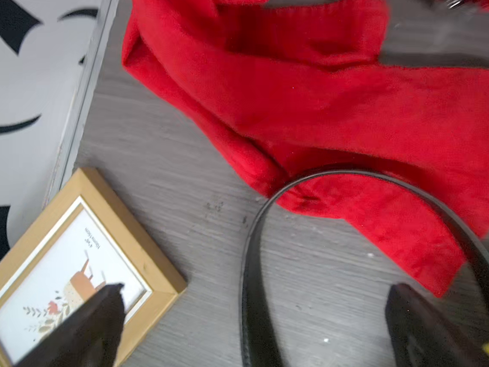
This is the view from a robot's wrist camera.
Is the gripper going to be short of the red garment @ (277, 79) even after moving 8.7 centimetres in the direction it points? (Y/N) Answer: Y
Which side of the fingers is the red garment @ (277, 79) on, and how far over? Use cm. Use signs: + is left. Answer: -2.0
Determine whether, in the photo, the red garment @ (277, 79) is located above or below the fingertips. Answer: above
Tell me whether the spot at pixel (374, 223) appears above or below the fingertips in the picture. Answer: above
